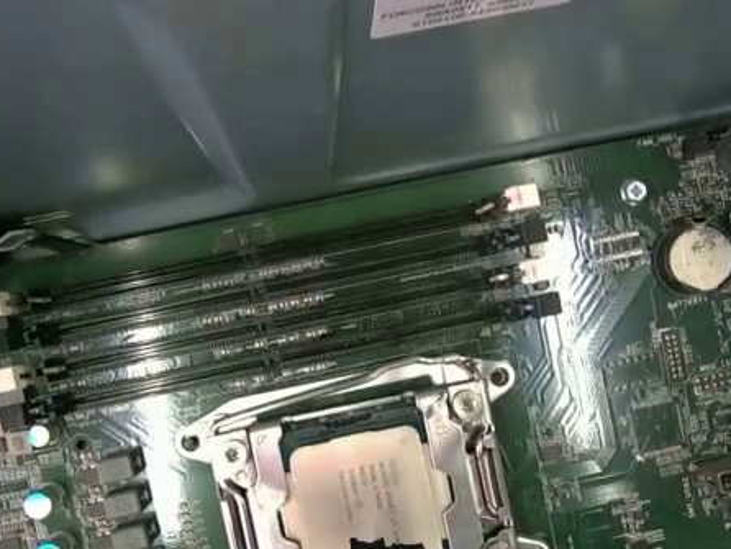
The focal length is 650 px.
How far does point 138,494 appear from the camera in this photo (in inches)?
7.30

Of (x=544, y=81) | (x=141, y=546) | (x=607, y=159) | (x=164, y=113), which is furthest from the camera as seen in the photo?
(x=607, y=159)

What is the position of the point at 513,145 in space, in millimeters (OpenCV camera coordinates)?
(43, -37, 192)

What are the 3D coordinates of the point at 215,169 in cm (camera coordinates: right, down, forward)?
(-3.5, -2.4, 15.3)

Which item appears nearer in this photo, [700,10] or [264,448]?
[700,10]

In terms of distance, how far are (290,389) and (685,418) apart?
0.405 ft

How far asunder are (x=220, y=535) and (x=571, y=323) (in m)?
0.125

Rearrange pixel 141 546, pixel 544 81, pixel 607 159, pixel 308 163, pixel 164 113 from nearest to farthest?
1. pixel 164 113
2. pixel 544 81
3. pixel 308 163
4. pixel 141 546
5. pixel 607 159

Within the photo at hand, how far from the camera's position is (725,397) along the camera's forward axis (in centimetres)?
20.3

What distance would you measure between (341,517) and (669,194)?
0.463 feet

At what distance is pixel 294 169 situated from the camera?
0.164 m

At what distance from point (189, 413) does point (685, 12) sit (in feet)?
0.519

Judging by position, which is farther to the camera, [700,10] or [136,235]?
[136,235]

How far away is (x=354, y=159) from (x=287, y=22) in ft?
0.284

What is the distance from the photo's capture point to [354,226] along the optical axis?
196 millimetres

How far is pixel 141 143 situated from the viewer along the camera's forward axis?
0.122 meters

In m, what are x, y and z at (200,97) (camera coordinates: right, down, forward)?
(-0.026, -0.027, 0.102)

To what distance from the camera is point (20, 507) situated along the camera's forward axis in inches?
7.35

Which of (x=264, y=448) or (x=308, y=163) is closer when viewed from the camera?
(x=308, y=163)

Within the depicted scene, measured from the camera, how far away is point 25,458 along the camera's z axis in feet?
0.616

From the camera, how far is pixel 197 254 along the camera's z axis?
194mm

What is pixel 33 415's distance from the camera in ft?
0.573
